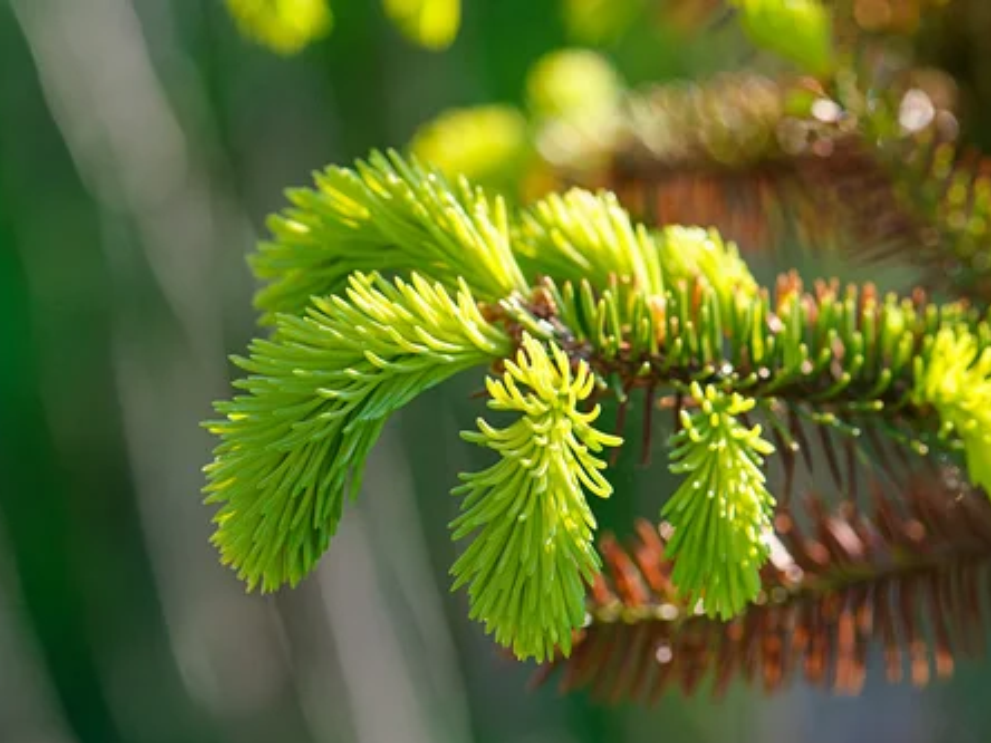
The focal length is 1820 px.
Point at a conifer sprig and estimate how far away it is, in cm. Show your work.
Location: (329, 413)
Opposite edges: (219, 549), (434, 282)
Size in pixels = √((434 − 219)² + (549 − 282)²) = 343 px
Physical size ≈ 4.5 cm
Distance from the camera = focal length × physical size ÷ size in pixels = 1820 × 4.5 ÷ 343 = 23.9 cm
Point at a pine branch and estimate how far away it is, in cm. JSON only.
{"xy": [838, 596], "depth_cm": 30.8}
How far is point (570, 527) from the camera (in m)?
0.230
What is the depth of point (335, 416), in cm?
23.8
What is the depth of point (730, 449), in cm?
24.3
